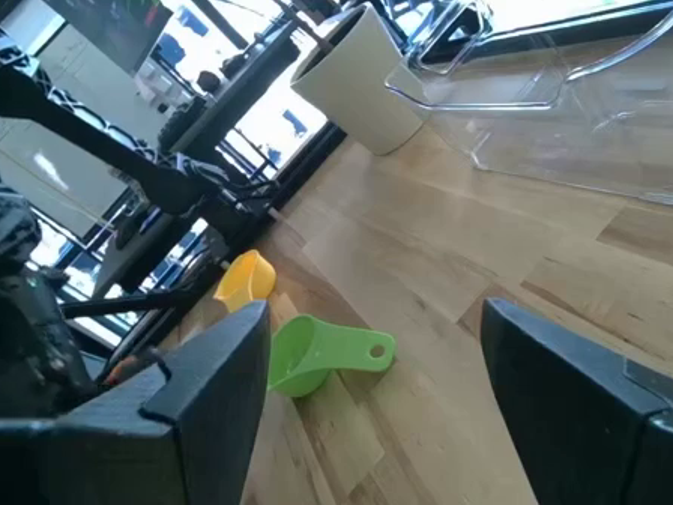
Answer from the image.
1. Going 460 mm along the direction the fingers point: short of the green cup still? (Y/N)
N
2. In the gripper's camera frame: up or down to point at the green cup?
down
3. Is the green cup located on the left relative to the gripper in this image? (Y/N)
Y
